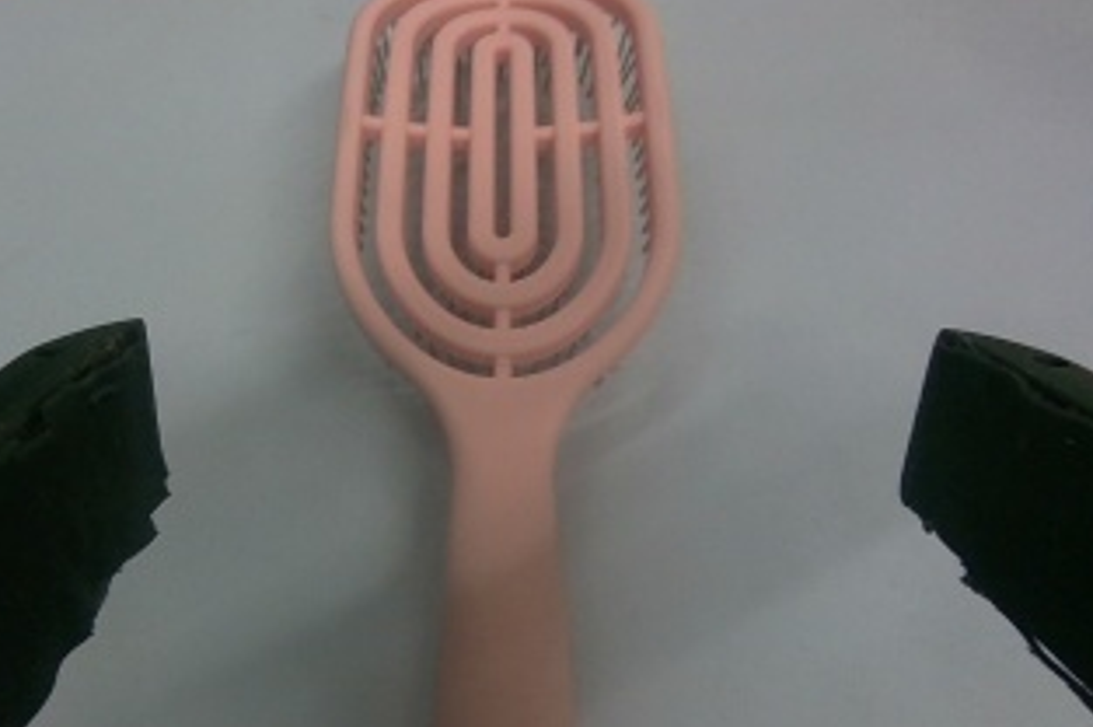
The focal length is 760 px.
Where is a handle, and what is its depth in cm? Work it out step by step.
Location: (504, 700)
Opposite edges: (448, 578), (563, 578)
Size in pixels = 563 - 448 = 115 px
True size ≈ 2.1 cm
Distance from the camera = focal length × true size / size in pixels = 760 × 2.1 / 115 = 13.9 cm
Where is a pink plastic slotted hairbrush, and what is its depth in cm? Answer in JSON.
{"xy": [504, 200], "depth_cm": 16.5}
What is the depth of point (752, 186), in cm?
19.2
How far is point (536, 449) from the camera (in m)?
0.15
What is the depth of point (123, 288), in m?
0.20
